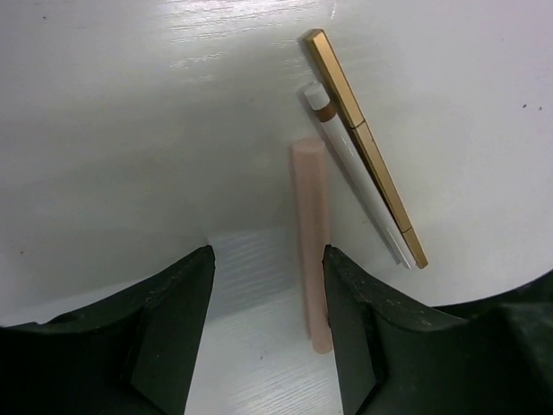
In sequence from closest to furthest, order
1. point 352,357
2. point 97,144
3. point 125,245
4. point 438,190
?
point 352,357, point 97,144, point 125,245, point 438,190

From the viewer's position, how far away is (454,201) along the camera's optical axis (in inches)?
7.77

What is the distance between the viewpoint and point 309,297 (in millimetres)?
187

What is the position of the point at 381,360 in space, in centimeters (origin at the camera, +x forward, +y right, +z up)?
(6.5, 2.0, -2.9)

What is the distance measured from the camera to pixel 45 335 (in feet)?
0.160

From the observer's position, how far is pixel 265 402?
22.2 cm

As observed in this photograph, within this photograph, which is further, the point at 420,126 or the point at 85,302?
the point at 420,126

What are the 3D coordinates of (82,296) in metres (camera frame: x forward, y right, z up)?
(0.136, -0.075, -0.034)

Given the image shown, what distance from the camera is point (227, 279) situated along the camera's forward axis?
0.526 ft

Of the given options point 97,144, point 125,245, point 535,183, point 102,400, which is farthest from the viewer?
point 535,183

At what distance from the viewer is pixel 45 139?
0.347 feet

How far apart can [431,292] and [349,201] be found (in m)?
0.116

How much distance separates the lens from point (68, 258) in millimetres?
127

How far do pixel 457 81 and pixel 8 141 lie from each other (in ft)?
0.568

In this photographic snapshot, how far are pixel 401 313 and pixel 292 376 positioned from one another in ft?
0.545

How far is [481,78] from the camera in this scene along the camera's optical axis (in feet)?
0.529

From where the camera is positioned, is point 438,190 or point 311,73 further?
point 438,190

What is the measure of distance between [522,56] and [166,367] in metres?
0.200

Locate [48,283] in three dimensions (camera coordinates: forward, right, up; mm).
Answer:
(128, -83, -28)

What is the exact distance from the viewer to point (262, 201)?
0.147m

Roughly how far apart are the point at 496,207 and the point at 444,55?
0.117 metres

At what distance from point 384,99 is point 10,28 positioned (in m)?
0.127

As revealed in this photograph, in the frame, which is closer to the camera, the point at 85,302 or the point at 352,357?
the point at 352,357
